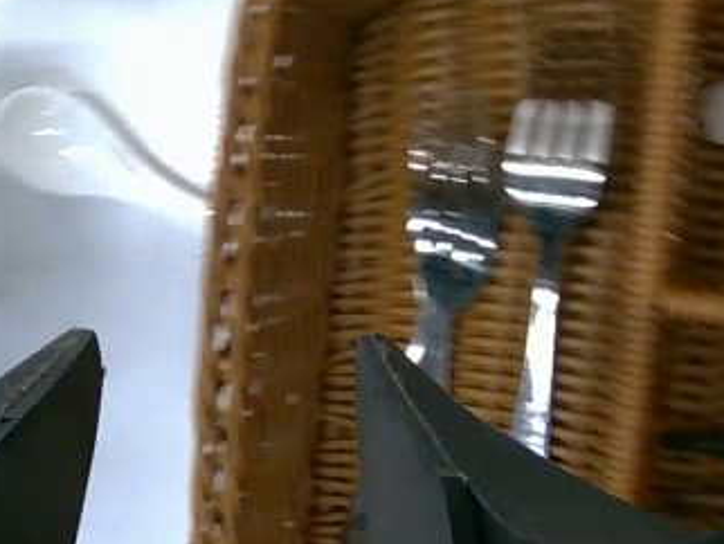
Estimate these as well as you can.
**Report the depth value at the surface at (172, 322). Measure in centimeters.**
Approximately 35.9 centimetres.

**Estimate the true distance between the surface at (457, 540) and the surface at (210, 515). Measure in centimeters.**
About 22.9 centimetres, straight-line.

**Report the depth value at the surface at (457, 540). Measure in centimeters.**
Estimated at 7.5 centimetres.

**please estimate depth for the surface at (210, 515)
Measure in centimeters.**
That's 28.9 centimetres.

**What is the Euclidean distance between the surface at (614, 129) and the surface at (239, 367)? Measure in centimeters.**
Best guess: 13.7 centimetres.

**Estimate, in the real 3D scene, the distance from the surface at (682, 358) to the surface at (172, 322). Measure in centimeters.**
19.2 centimetres

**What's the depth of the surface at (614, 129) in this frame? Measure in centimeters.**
27.6 centimetres or so.

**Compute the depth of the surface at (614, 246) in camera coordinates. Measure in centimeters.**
It's roughly 28.2 centimetres from the lens.

